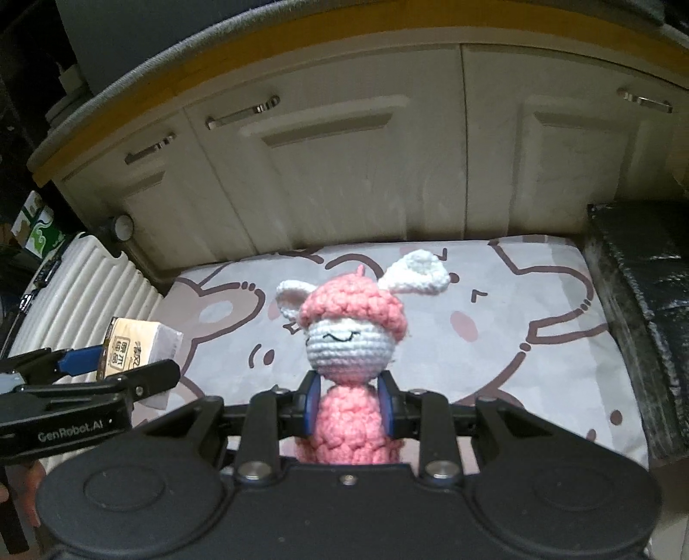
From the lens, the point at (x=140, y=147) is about 35.9 cm away.
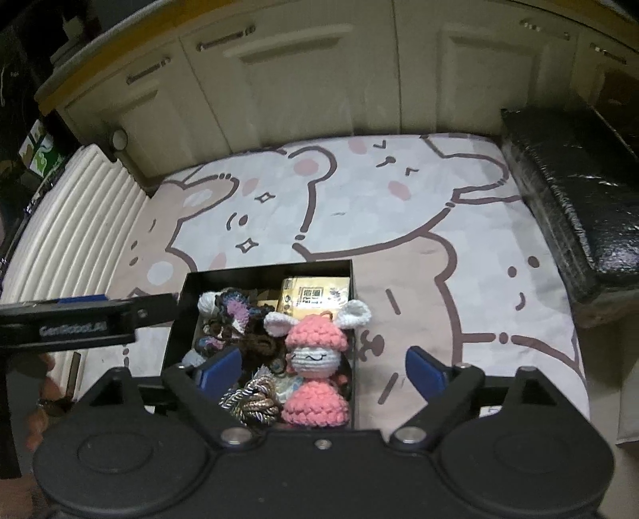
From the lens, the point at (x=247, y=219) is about 44.9 cm away.
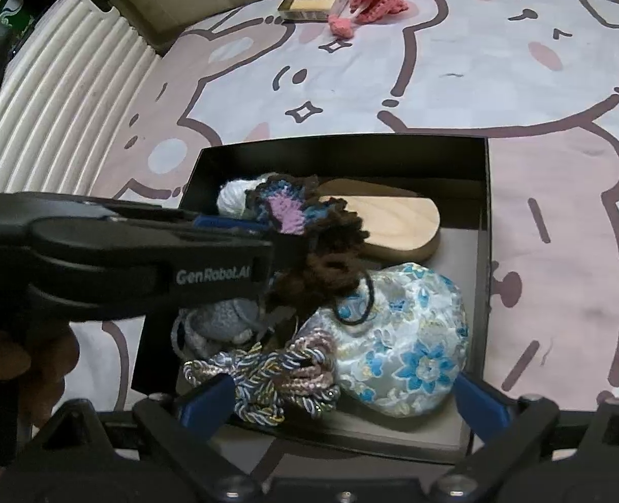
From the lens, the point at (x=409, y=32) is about 33.3 cm away.
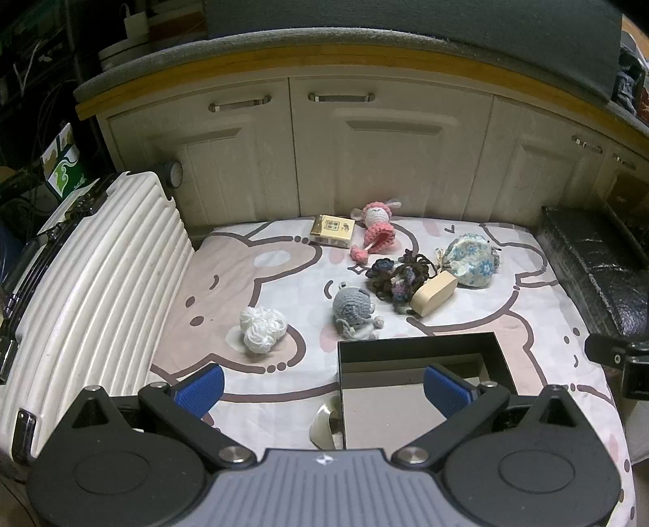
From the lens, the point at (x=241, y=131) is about 42.7 cm away.
